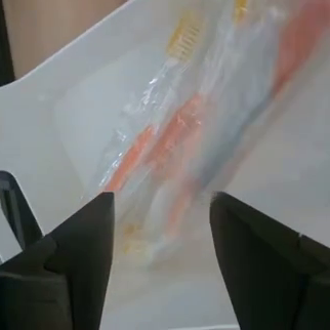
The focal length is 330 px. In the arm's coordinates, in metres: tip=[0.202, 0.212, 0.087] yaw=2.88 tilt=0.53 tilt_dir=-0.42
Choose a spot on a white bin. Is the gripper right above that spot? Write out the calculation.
White bin: at (299, 207)
Where the gripper would land: (240, 144)
Offset right in the picture ≈ 0.034 m
Offset up in the picture ≈ -0.031 m
Picture right, in the arm's axes = (cos(yaw), sin(yaw)) = (cos(2.88), sin(2.88)) = (-0.966, 0.259)
Picture up, in the arm's axes = (-sin(yaw), cos(yaw)) = (-0.259, -0.966)
Move = offset right · picture right + offset up · picture up = 0.034 · (-0.966, 0.259) + (-0.031) · (-0.259, -0.966) = (-0.025, 0.039) m
Goal = tip + move = (0.202, 0.212) + (-0.025, 0.039) = (0.177, 0.251) m
Length of the move = √((-0.025)² + 0.039²) = 0.046 m
Lined up (within 0.02 m)? 0.046 ≥ 0.02, so no
